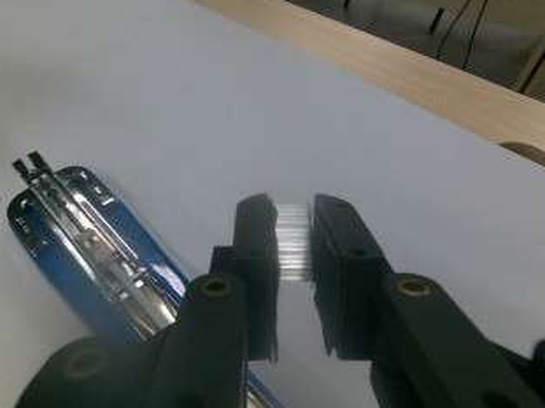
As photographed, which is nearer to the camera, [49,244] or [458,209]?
[49,244]

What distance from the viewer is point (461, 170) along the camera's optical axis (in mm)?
255

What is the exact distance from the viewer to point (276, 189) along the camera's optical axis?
24.5 cm

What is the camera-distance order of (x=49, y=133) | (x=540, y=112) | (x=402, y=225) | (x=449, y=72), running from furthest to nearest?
(x=449, y=72) → (x=540, y=112) → (x=49, y=133) → (x=402, y=225)

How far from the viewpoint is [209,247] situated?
0.22 meters

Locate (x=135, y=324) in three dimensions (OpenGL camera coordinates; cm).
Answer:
(-5.9, -5.2, -16.1)

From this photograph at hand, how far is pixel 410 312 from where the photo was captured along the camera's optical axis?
0.06m

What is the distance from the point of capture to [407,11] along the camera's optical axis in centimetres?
182.3

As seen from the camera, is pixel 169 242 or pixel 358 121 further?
pixel 358 121

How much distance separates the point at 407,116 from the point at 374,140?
39 millimetres

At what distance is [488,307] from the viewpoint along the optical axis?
7.80 inches

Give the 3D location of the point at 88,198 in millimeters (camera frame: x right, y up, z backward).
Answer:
(-107, 3, -216)

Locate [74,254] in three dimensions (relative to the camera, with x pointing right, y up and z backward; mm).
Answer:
(-101, -26, -189)

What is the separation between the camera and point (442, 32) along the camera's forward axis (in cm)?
169.8

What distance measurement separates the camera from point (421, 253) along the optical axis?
0.22 meters

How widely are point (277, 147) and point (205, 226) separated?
8.0 cm

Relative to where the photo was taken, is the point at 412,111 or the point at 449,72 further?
the point at 449,72

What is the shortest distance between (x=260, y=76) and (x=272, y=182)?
0.389 feet

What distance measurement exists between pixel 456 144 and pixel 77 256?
0.822ft

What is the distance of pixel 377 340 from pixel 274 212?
3.9cm

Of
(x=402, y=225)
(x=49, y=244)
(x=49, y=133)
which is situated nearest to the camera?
(x=49, y=244)

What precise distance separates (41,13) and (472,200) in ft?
1.47

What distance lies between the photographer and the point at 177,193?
0.24 m
